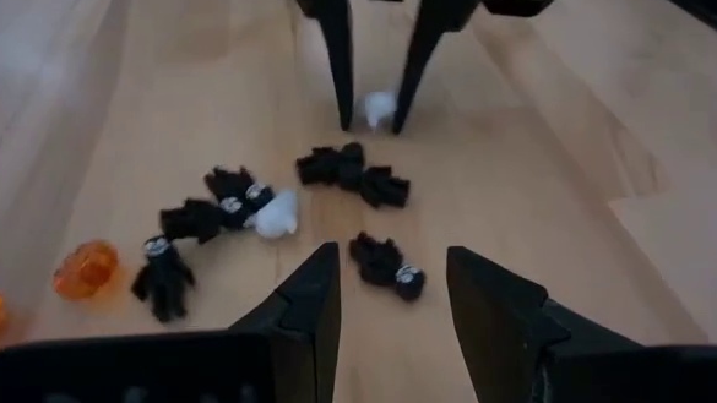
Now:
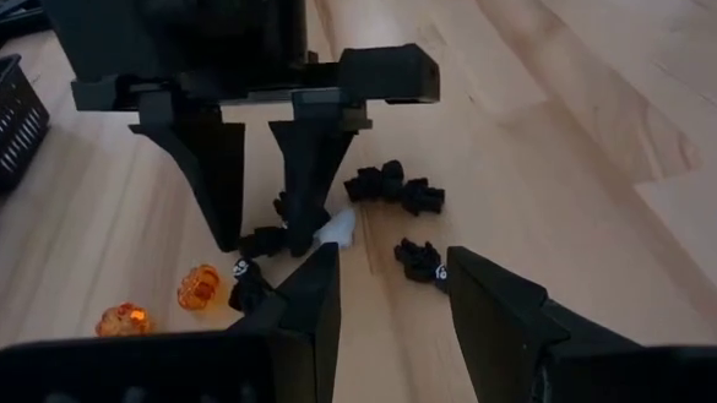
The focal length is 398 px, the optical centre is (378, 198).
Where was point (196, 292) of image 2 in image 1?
[83, 274]
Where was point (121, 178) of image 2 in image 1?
[1, 122]
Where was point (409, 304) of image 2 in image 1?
[362, 310]
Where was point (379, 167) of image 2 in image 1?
[338, 148]
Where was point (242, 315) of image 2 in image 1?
[147, 306]
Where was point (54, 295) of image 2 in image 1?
out of view
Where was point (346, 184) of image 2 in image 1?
[298, 162]
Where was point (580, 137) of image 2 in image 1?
[554, 146]
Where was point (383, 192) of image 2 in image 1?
[340, 177]
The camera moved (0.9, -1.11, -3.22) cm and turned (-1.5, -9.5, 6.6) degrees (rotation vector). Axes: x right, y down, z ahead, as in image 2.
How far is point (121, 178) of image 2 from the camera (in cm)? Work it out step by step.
Same point in image 1: (1, 122)
Lens distortion: small
Without the rotation = (1, 122) rotated by (1.5, 9.5, -6.6) degrees = (103, 157)
Parallax in y = 157 - 178 = -21 px
Pixels from centre = 157 - 198 = -41 px
Depth = (focal length · move down - pixels from centre · move ahead) / parallax = (398 · (-1.11) - (-41) · (-3.22)) / (-21) = (-441.78 - 132.02) / (-21) = -573.8 / (-21) = 27.3 cm
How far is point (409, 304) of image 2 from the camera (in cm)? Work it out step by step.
Same point in image 1: (362, 310)
Lens distortion: small
Without the rotation = (362, 310) rotated by (1.5, 9.5, -6.6) degrees = (440, 297)
Parallax in x = 440 - 409 = 31 px
Pixels from centre = 440 - 378 = 62 px
Depth = (focal length · move right - pixels from centre · move ahead) / parallax = (398 · 0.9 - 62 · (-3.22)) / 31 = (358.2 - (-199.64)) / 31 = 557.84 / 31 = 18.0 cm
